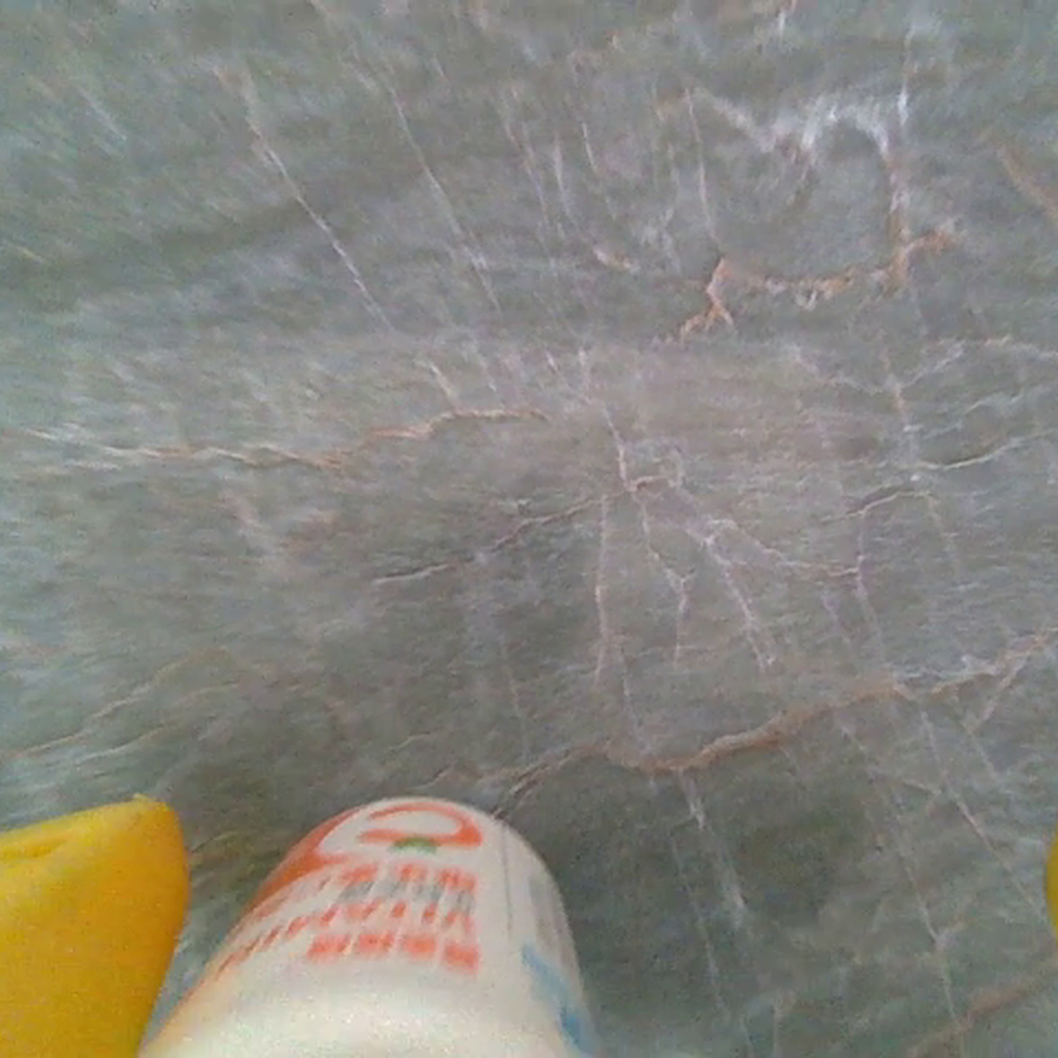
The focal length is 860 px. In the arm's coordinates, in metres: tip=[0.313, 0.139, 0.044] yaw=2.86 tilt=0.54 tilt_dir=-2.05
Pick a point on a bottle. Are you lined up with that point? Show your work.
Bottle: pixel (375, 937)
Going straight down, the gripper lands at: (591, 781)
Offset right in the image ≈ -0.023 m
Offset up in the image ≈ -0.003 m
Image right, in the arm's axes = (cos(yaw), sin(yaw)) = (cos(2.86), sin(2.86)) = (-0.961, 0.278)
Image up, in the arm's axes = (-sin(yaw), cos(yaw)) = (-0.278, -0.961)
Move = offset right · image right + offset up · image up = -0.023 · (-0.961, 0.278) + (-0.003) · (-0.278, -0.961) = (0.023, -0.004) m
Target = tip + move = (0.313, 0.139) + (0.023, -0.004) = (0.336, 0.135) m
Distance to move = √(0.023² + (-0.004)²) = 0.023 m
Lined up (within 0.02 m)? 0.023 ≥ 0.02, so no
